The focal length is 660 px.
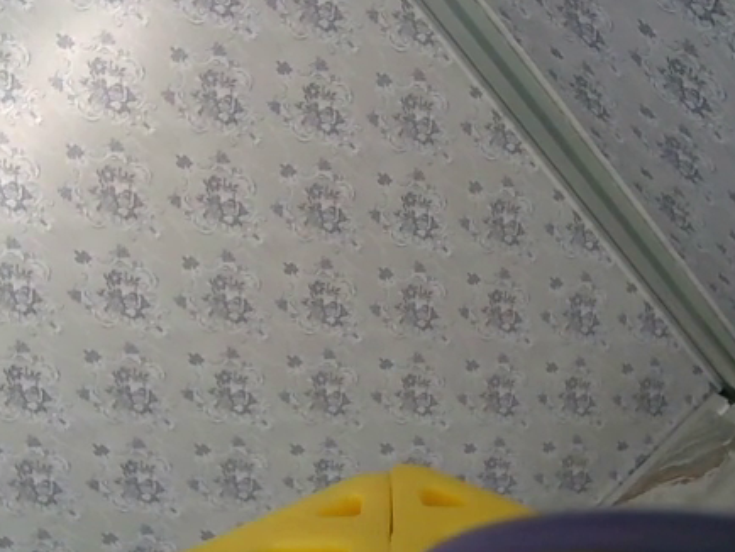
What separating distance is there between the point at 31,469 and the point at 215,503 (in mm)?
163

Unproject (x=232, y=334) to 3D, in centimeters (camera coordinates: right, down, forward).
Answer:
(-12.0, 5.2, 59.5)

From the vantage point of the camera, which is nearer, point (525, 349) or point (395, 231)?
point (395, 231)

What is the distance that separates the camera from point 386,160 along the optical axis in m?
0.590

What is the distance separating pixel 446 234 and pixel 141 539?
1.303 ft

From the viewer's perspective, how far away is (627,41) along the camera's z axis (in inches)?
16.74

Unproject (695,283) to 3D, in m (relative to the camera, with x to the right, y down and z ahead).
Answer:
(0.319, 0.007, 0.635)

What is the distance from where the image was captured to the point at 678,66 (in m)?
0.402

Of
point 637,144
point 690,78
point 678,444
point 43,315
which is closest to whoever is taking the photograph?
point 690,78

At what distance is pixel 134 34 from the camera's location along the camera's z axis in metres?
0.528

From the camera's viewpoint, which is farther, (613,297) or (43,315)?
(613,297)

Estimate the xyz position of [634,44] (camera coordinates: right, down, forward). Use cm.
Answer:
(17.5, -15.1, 42.2)

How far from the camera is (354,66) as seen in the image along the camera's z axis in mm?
568

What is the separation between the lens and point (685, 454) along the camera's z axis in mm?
659

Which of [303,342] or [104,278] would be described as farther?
[303,342]

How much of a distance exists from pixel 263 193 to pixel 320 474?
0.274 metres

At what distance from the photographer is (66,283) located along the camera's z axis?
0.558 metres

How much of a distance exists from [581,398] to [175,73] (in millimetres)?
501

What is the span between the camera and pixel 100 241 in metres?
0.557

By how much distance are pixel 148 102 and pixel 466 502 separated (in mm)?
527

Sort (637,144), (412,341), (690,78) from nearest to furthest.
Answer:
(690,78) < (637,144) < (412,341)

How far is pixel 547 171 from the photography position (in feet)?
2.037

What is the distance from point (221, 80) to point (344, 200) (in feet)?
0.480
